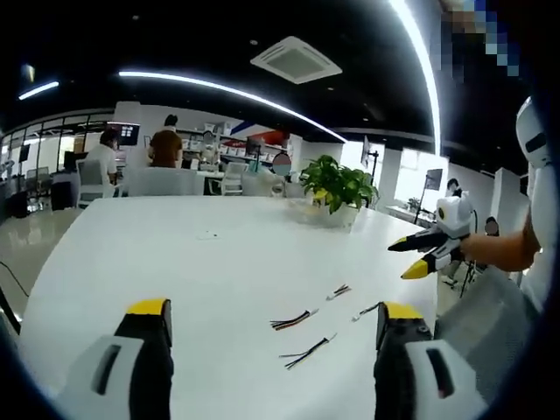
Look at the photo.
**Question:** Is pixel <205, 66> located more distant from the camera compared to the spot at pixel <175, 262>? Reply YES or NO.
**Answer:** YES

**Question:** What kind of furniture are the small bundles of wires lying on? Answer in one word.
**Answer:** Table

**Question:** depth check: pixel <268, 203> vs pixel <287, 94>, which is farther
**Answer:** pixel <287, 94>

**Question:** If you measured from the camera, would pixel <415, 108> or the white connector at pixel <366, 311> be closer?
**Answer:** the white connector at pixel <366, 311>

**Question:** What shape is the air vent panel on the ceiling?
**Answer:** Square, seen at an angle

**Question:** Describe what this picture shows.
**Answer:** A wide view of an office-like room shows a white table with several small bundles of wires and a leafy green plant on it, with gripper fingers in the foreground and people in the background.

